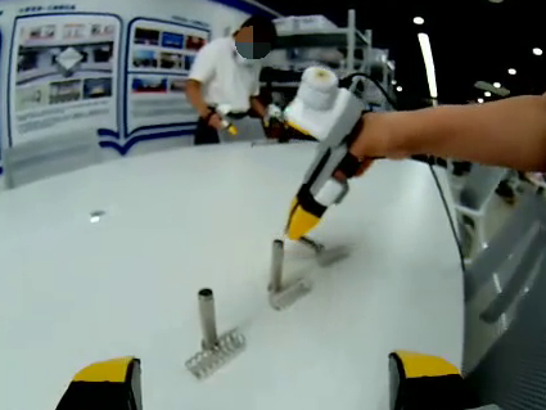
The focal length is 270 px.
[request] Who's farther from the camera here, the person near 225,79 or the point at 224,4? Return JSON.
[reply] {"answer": "point at 224,4"}
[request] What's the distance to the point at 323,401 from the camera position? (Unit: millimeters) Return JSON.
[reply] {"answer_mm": 156}
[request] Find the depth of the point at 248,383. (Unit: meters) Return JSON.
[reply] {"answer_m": 0.170}
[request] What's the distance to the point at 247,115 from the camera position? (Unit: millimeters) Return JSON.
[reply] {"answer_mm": 1685}
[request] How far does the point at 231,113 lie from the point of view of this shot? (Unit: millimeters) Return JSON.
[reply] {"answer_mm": 1593}
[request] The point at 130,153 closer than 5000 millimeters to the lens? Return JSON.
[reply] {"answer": true}
